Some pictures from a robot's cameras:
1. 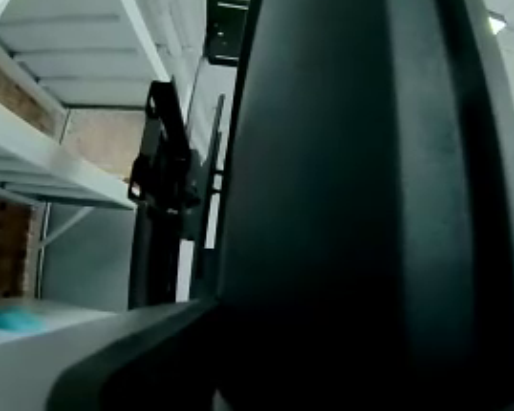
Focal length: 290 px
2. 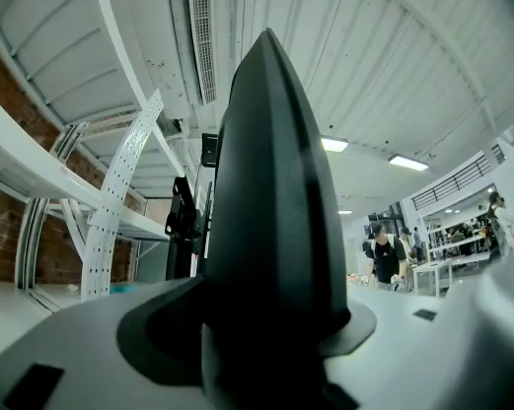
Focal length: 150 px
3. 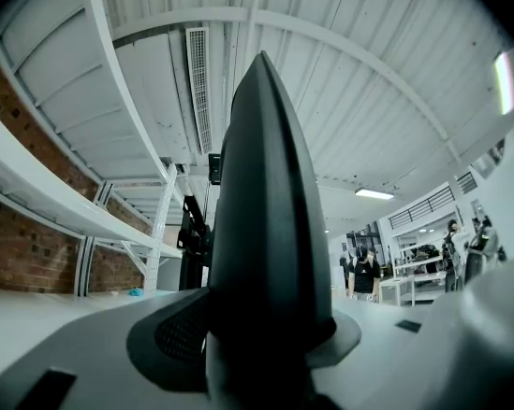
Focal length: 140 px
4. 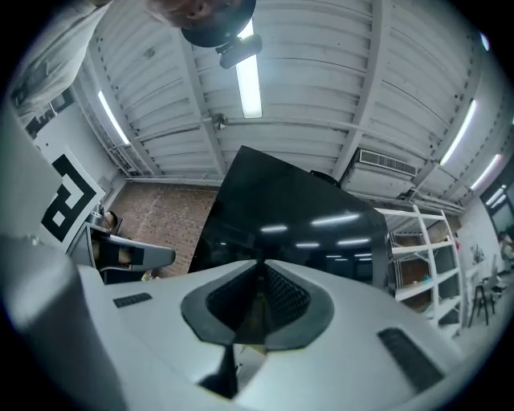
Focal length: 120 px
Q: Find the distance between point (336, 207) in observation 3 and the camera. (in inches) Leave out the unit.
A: 152.7
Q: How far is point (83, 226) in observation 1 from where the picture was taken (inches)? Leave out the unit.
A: 45.9
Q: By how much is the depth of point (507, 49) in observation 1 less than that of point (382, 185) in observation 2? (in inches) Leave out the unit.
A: 82.1
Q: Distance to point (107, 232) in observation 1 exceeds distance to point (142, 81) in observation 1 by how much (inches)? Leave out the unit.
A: 7.2
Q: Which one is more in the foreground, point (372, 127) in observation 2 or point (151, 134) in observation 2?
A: point (151, 134) in observation 2
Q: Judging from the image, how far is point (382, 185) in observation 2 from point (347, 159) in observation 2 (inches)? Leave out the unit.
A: 79.6
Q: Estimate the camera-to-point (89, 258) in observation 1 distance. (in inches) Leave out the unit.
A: 45.6
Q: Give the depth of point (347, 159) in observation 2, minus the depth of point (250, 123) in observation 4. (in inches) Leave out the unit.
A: 38.4
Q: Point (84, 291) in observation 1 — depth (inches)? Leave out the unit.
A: 45.2
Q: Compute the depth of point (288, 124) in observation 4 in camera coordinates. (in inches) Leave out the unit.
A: 56.4
